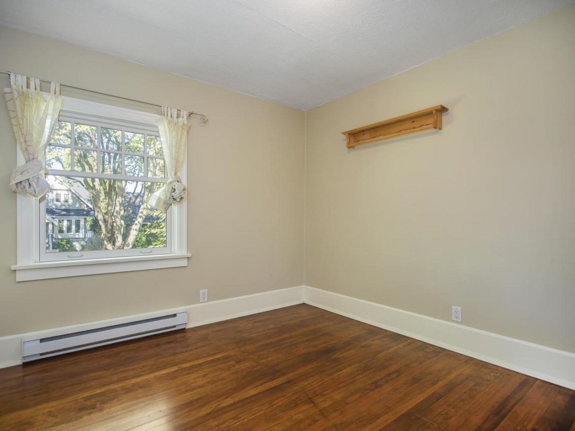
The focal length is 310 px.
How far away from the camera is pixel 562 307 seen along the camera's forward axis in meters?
2.33

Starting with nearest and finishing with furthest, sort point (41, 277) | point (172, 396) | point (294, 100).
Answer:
point (172, 396)
point (41, 277)
point (294, 100)

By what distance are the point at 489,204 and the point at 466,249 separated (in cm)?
43

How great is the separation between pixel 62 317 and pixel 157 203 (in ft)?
4.26

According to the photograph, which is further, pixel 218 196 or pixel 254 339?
pixel 218 196

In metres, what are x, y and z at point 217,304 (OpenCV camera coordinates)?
(-0.82, 1.03, 3.55)

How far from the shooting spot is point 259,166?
3.97m

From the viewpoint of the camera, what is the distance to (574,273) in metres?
2.28

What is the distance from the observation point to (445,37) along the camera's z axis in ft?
8.78

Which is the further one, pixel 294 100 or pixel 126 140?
pixel 294 100

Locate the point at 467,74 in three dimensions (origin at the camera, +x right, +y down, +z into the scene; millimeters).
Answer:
(1580, -1238, 2804)

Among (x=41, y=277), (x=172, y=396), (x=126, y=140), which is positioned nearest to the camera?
(x=172, y=396)

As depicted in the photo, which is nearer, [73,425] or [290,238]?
[73,425]

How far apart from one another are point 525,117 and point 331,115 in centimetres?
210

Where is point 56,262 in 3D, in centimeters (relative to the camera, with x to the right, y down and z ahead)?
(-199, 40, 260)

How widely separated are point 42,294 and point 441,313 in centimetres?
354

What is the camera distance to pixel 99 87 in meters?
2.82

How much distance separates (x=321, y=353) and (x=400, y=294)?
1102 millimetres

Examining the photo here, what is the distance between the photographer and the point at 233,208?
12.2 feet

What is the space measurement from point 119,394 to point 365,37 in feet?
10.8

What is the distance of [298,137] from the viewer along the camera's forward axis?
4408mm

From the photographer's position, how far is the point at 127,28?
8.10 feet

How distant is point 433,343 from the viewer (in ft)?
9.77
